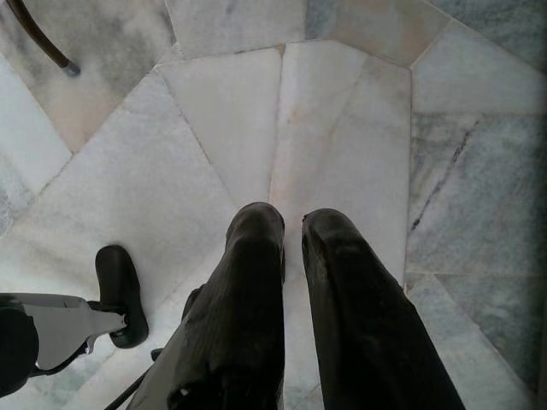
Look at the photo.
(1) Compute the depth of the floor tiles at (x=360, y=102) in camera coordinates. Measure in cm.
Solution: Estimated at 63.7 centimeters.
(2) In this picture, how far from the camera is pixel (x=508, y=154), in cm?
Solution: 62.7 centimeters from the camera.
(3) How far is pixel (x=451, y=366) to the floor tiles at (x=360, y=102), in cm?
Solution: Approximately 52.7 centimeters.
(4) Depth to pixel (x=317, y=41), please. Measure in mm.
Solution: It's about 638 millimeters away.
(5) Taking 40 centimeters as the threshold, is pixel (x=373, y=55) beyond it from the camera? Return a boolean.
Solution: True
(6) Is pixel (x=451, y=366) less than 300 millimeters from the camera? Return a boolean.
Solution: False
